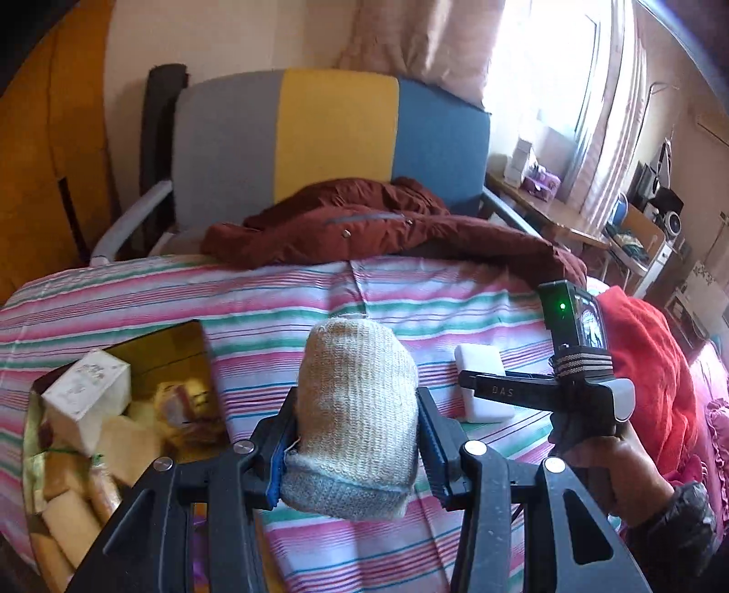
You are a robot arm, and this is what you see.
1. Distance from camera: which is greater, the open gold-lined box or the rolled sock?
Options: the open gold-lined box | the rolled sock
the open gold-lined box
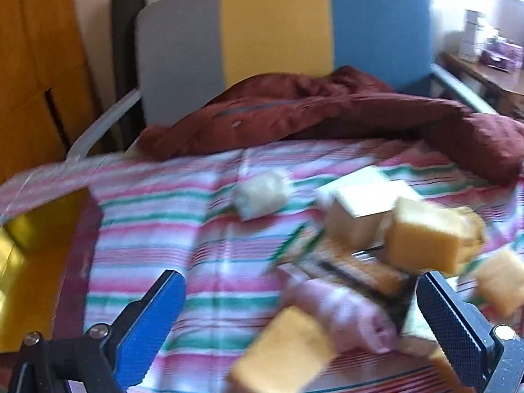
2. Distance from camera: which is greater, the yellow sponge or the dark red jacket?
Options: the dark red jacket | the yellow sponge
the dark red jacket
